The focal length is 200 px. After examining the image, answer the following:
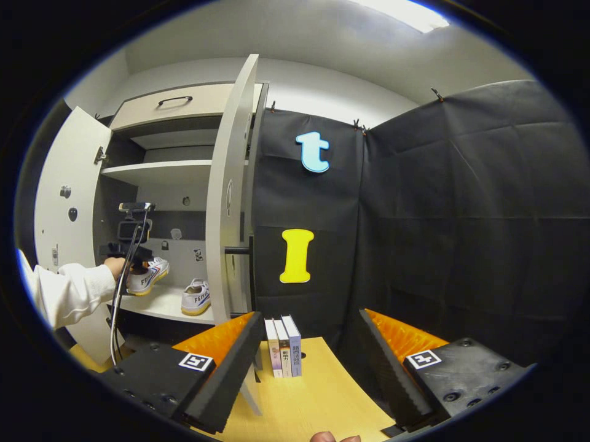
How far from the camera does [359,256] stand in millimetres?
1131

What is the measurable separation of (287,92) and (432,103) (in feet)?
3.217

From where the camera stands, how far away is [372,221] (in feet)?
3.496

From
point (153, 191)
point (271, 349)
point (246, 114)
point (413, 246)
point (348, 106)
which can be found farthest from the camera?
point (348, 106)

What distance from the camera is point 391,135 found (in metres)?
0.943

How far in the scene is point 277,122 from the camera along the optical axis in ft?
3.441

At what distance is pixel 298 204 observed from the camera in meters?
1.075

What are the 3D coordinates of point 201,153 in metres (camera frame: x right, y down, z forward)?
(-0.377, -0.306, 0.688)

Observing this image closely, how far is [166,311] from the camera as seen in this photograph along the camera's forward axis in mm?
420

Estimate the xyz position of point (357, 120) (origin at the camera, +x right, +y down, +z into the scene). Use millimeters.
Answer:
(434, -827, 1212)

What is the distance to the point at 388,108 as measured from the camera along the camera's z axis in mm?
1416

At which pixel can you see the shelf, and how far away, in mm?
(160, 305), 446 mm

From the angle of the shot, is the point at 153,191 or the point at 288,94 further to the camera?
the point at 288,94

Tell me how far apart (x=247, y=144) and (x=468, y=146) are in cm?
78.5

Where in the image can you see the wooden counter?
[307,405]

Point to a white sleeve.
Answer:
(67, 293)

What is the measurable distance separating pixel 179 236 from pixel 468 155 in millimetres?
1167

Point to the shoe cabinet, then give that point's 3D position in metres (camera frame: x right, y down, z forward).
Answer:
(172,110), at (-0.358, -0.358, 0.403)

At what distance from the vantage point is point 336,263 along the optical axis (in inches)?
44.85

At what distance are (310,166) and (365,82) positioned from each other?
4.594 feet

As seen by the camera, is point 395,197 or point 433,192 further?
point 395,197
